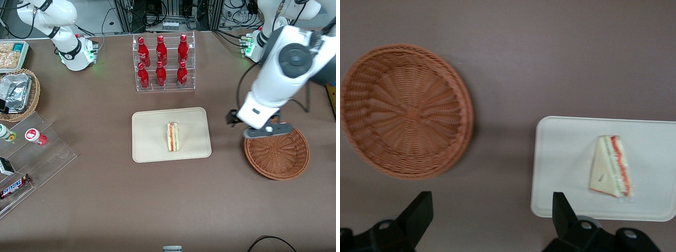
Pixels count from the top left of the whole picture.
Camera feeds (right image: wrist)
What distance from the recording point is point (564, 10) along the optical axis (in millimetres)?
440

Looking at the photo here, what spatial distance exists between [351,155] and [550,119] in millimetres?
503

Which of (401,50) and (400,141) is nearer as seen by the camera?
(401,50)

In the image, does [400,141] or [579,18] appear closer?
[579,18]

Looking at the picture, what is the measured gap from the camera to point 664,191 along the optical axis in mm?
519

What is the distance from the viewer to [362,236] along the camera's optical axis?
0.103 metres

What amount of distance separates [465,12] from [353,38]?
259 millimetres

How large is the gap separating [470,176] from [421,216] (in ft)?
1.304

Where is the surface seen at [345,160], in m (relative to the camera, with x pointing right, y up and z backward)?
(-0.415, -0.080, -0.513)

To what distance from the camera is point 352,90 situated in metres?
0.435

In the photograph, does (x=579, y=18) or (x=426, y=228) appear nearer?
(x=426, y=228)

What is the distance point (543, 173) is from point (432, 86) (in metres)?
0.337

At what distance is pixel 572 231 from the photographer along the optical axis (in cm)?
9.9

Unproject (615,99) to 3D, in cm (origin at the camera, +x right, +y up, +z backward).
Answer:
(24.8, 6.9, -47.7)

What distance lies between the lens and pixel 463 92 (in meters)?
0.419

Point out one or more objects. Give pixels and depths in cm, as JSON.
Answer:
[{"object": "cream tray", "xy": [560, 158], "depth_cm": 50.3}, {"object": "reddish-brown wicker basket", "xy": [405, 110], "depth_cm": 47.4}, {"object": "sandwich", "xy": [612, 167], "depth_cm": 50.4}]

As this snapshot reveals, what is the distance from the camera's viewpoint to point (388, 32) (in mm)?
452

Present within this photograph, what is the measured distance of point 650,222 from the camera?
53.9cm
